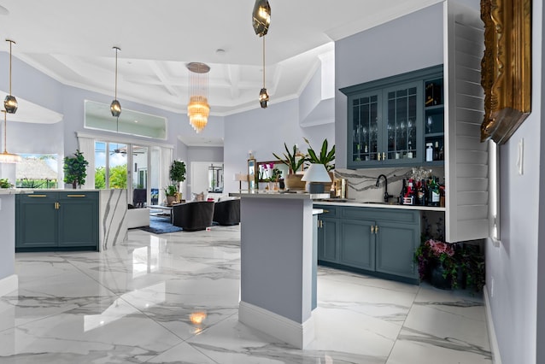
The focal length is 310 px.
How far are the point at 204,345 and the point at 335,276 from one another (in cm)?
207

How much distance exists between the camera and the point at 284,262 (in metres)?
2.29

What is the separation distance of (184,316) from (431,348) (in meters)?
1.96

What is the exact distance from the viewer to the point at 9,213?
3.35 meters

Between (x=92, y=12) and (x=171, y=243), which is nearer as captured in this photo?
(x=92, y=12)

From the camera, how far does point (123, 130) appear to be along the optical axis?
9275mm

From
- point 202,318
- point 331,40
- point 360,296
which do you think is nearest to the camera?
point 202,318

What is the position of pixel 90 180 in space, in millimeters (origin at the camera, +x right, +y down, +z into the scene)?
(-4913, -34, 8336)

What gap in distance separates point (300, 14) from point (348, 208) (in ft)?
8.32

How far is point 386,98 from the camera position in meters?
3.89

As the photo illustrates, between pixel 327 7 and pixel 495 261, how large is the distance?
3.27 meters

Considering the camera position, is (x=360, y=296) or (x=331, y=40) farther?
(x=331, y=40)

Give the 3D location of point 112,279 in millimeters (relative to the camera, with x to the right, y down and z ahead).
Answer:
(-1929, 1178, 3707)

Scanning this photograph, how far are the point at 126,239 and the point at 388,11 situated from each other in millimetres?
5775

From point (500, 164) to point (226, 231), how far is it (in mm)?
6347

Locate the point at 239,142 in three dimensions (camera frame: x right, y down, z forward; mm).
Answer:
(-1123, -1356, 10518)

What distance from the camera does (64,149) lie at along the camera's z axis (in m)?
7.75

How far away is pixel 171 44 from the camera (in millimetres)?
4632

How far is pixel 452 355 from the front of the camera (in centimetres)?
210

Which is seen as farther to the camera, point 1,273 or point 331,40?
point 331,40

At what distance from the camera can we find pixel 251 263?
2.51 meters

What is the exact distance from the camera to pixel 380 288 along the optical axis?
3.41 metres

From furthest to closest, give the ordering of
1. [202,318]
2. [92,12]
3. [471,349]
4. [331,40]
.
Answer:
[331,40] > [92,12] > [202,318] > [471,349]
